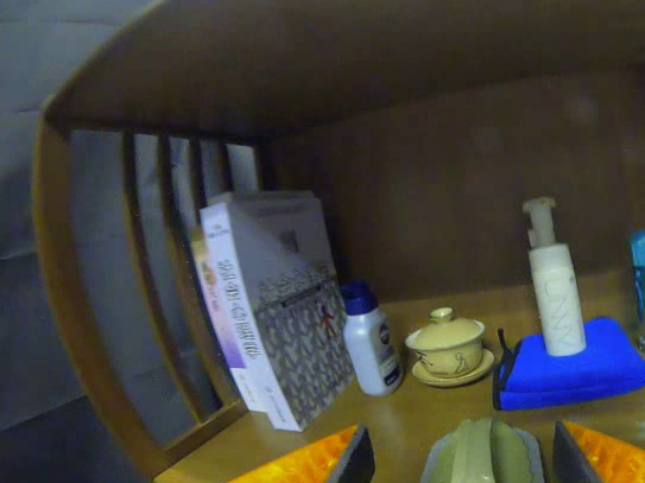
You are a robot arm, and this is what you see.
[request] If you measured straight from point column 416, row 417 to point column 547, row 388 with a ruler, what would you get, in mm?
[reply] 124
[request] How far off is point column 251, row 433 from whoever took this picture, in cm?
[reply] 35.9
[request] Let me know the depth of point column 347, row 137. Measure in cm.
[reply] 50.5
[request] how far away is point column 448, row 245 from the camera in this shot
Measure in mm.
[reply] 454
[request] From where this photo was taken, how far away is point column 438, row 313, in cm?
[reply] 37.7
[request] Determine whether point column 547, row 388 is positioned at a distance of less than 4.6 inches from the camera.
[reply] no
